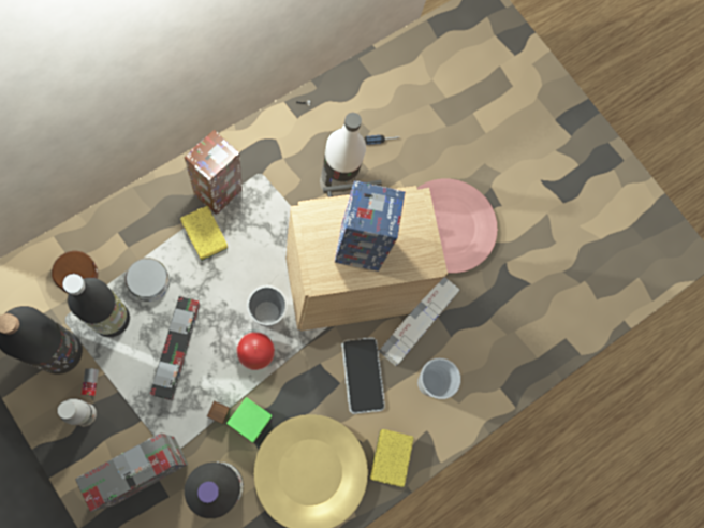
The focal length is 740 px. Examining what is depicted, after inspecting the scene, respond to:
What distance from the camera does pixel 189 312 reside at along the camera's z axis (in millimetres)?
1448

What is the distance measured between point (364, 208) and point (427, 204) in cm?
24.1

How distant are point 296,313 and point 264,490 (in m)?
0.342

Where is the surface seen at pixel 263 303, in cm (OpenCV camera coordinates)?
(-18.1, 8.0, 150.4)

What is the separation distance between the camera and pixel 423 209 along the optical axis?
1253 mm

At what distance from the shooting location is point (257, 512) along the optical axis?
1.404 m

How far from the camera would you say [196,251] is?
149.6 cm

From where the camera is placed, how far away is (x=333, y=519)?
4.588ft

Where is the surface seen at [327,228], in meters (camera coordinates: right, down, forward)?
(-0.040, -0.060, 1.226)

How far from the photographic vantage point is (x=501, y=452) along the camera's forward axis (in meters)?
2.172

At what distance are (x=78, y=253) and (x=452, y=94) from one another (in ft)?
2.894

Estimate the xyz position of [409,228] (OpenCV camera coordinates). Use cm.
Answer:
(9.6, -6.0, 124.2)

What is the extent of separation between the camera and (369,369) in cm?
149.1

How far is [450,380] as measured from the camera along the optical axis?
1.469 metres

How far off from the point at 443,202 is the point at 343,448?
0.563m

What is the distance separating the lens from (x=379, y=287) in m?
1.217

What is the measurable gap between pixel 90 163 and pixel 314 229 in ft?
2.549

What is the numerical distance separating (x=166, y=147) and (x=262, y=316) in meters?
0.650
